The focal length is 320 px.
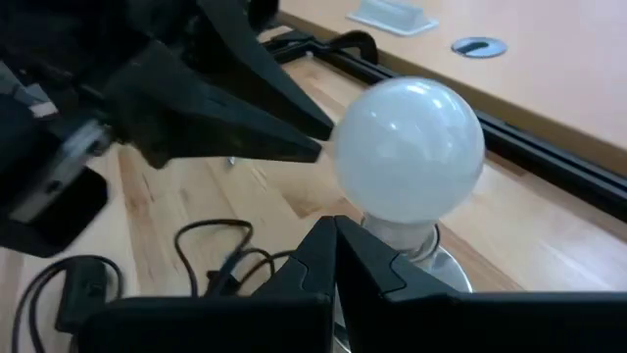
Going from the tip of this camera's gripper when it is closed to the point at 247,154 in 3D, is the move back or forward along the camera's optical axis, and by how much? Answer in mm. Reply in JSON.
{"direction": "forward", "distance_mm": 38}

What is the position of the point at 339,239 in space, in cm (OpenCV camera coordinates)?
(0.8, 1.8, 8.8)

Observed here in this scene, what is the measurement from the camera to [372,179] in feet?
0.381

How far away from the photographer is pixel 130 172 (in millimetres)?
367

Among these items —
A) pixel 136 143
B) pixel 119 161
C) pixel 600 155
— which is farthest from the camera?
pixel 119 161

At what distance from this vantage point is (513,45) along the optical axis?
457 millimetres

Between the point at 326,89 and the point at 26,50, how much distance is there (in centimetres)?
35.8

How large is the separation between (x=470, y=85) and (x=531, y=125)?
0.087 m

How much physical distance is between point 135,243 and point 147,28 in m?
0.216

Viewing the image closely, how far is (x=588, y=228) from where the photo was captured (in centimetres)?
23.5

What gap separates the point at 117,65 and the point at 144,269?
0.646ft

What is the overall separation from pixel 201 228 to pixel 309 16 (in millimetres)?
574

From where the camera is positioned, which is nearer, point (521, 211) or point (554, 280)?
point (554, 280)

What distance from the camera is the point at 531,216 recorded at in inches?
9.87

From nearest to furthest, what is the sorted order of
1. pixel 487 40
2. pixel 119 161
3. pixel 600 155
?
pixel 600 155 → pixel 119 161 → pixel 487 40

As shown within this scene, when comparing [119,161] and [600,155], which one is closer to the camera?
[600,155]

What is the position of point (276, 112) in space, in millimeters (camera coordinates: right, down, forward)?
(-17, -30, 155)

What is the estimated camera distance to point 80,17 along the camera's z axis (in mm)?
118

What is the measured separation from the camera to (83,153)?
120 mm

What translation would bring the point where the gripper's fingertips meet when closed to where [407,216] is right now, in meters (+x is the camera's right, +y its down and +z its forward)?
(0.023, -0.004, 0.005)

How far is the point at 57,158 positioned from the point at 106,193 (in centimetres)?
4.0

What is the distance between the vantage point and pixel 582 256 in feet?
0.723

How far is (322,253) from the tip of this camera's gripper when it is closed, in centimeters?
3.4

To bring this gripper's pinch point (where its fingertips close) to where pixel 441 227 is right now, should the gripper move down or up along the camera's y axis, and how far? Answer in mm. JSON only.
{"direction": "down", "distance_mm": 24}

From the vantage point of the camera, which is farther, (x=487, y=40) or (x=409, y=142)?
(x=487, y=40)

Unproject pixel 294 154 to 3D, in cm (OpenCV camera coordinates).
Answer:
(-0.8, -0.9, 14.2)

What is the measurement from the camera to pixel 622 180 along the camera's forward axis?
243mm
